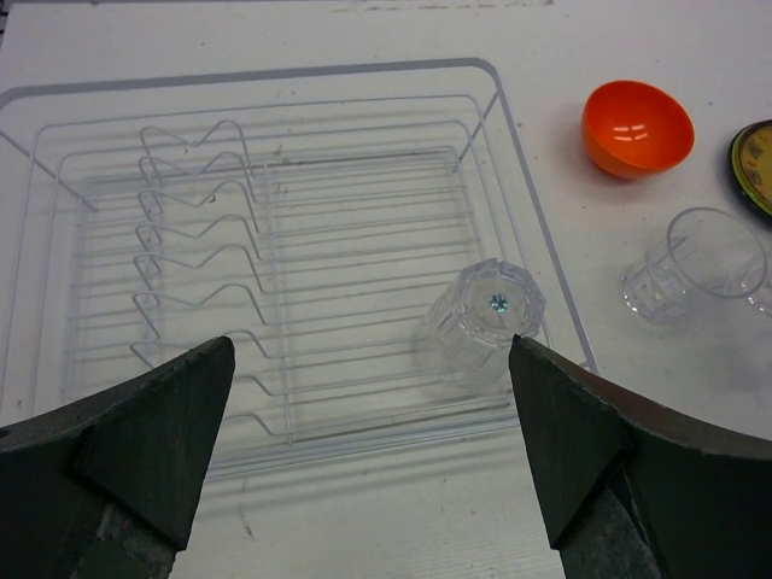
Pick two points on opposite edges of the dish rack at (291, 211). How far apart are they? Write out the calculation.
Real size ≈ 50.6 cm
Opposite edges: (10, 289), (555, 252)
Size in pixels = √((555 - 10)² + (289 - 252)²) = 546 px
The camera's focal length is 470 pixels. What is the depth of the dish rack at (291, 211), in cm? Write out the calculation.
Distance = focal length × real size / size in pixels = 470 × 50.6 / 546 = 43.6 cm
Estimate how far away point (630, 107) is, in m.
0.497
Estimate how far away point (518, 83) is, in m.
0.551
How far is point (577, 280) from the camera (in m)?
0.459
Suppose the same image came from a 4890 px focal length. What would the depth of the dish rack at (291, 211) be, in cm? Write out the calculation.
Distance = focal length × real size / size in pixels = 4890 × 50.6 / 546 = 453.2 cm
